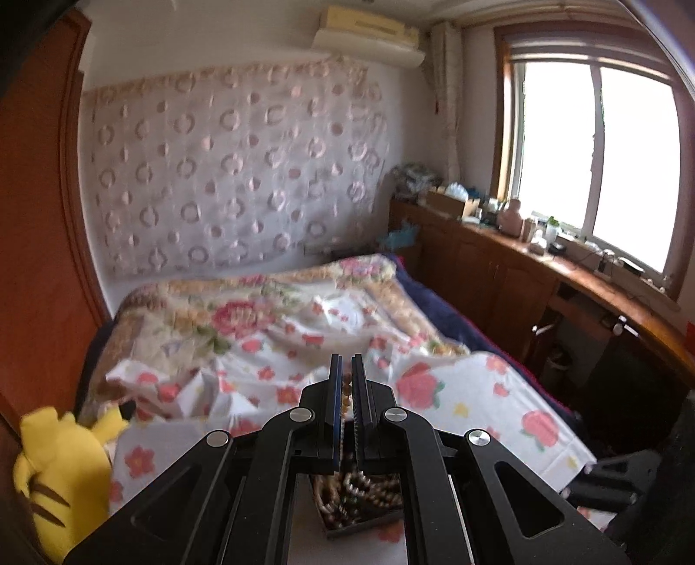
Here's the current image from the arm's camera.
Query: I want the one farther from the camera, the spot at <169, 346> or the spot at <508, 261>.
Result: the spot at <508, 261>
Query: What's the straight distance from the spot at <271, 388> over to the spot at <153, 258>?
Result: 1.59 meters
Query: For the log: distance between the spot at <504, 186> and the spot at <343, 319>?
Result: 1.57 meters
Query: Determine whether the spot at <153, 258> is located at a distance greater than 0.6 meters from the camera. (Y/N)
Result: Y
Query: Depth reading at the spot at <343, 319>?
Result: 1.00 meters
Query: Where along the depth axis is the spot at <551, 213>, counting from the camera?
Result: 1.33 meters
